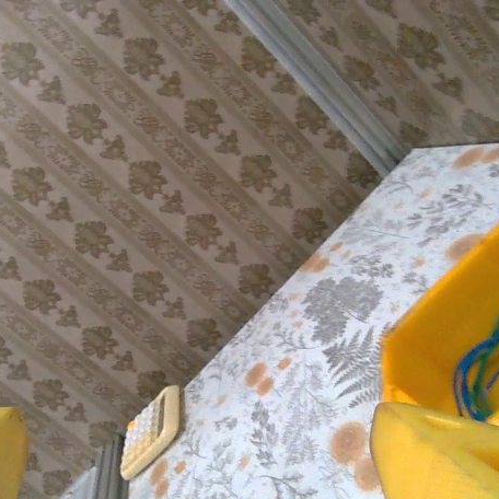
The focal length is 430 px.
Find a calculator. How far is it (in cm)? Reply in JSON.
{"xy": [152, 429], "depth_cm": 67.9}
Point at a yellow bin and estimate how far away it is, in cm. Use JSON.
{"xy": [454, 316], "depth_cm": 32.7}
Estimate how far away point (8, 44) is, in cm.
67.4
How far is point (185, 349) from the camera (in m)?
0.818
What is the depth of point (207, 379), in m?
0.710
